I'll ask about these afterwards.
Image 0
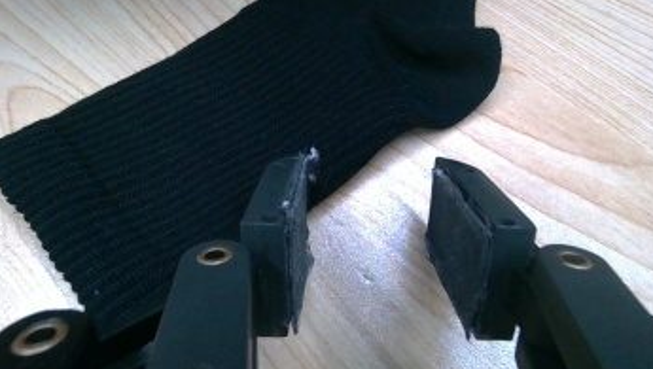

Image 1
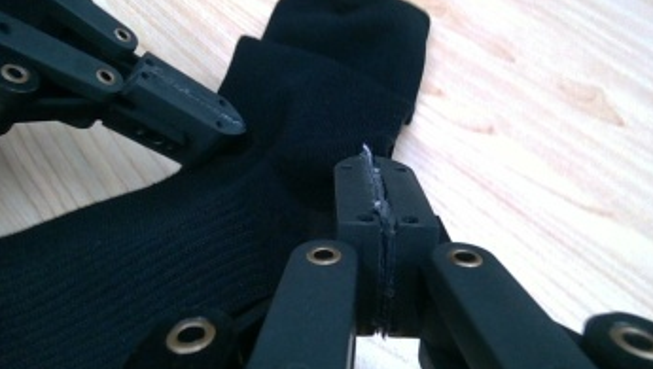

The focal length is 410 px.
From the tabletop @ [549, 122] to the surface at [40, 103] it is 216 millimetres.
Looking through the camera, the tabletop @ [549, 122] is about 209 millimetres away.
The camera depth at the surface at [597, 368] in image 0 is 48 millimetres.
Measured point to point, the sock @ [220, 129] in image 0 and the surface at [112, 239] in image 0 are 40 millimetres apart.
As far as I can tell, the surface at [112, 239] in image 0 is 96 millimetres from the camera.
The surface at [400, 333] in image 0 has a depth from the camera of 98 millimetres.
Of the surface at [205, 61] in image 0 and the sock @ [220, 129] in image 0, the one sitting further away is the surface at [205, 61] in image 0.
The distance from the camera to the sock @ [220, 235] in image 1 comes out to 115 millimetres.
